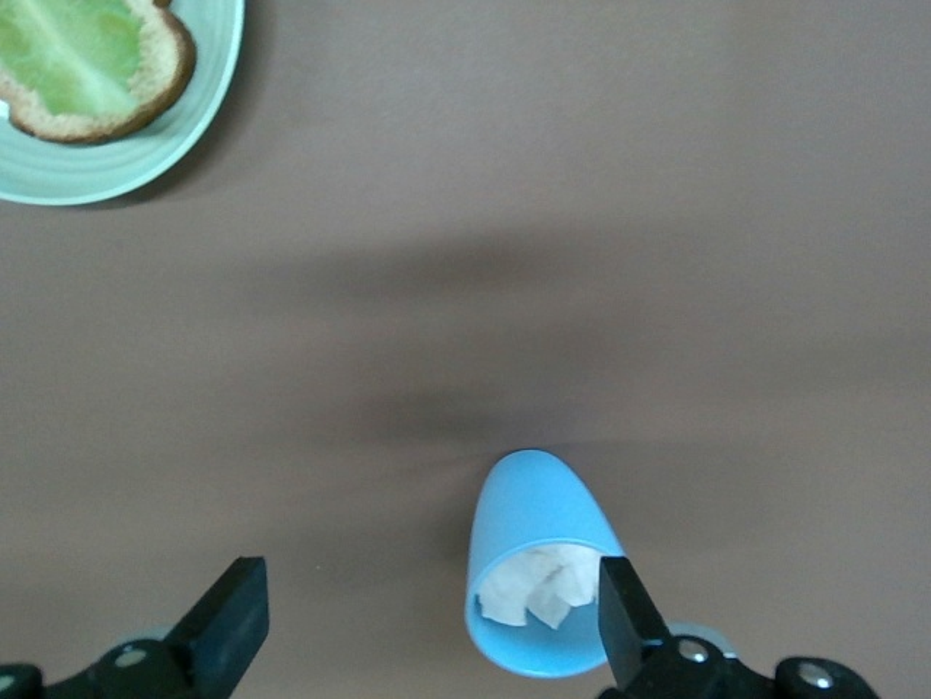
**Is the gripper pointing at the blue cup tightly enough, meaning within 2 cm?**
No

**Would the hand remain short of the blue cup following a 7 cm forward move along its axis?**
Yes

